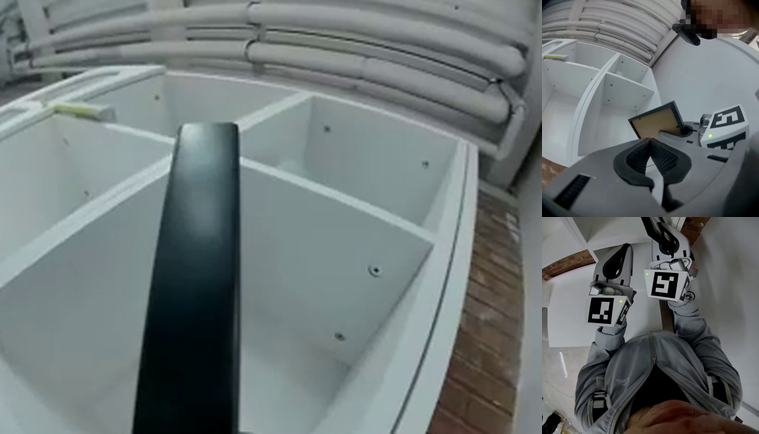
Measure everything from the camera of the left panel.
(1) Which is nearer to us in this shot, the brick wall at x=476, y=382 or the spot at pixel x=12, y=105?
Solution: The brick wall at x=476, y=382
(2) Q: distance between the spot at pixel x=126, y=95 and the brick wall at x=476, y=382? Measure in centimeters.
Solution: 99.8 cm
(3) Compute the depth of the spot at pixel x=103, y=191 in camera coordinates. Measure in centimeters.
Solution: 54.5 cm
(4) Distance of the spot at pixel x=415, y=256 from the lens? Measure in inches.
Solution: 10.2 in
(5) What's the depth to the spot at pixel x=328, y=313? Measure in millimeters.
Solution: 363 mm
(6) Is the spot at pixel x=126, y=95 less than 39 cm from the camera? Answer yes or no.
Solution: No
